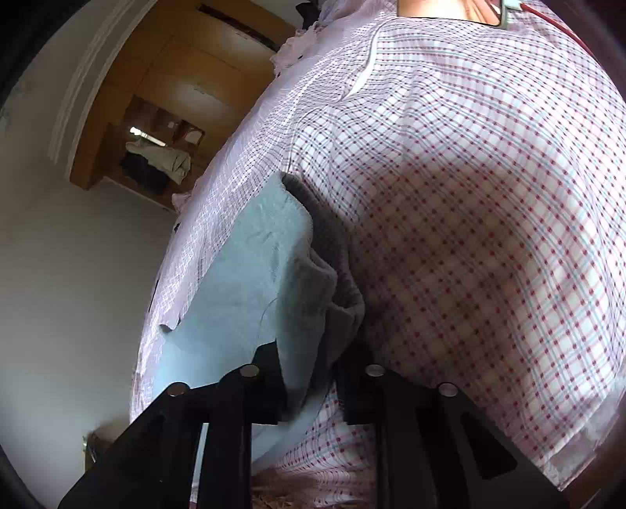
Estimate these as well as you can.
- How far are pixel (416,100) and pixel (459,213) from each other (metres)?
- approx 0.081 m
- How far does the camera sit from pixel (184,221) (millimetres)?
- It's roughly 922 mm from the lens.
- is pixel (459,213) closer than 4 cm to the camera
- No
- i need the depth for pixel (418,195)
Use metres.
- Roughly 0.095 m from the viewpoint.
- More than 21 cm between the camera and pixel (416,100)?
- No
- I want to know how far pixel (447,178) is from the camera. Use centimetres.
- Pixel (447,178) sits about 8.8 cm away.
